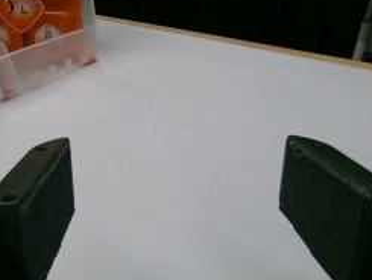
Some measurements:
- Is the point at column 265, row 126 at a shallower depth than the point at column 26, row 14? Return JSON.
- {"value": true}
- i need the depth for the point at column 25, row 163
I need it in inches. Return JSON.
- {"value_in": 3.2}
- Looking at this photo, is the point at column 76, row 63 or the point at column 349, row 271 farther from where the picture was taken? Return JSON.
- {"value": "point at column 76, row 63"}
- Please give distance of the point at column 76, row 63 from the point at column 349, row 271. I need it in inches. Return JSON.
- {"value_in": 16.5}
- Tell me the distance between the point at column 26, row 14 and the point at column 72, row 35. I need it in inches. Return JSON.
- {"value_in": 2.8}
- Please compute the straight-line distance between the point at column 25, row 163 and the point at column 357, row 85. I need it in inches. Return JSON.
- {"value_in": 14.9}
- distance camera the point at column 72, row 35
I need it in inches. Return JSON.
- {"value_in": 15.8}
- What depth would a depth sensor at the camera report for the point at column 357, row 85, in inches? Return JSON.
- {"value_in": 14.9}
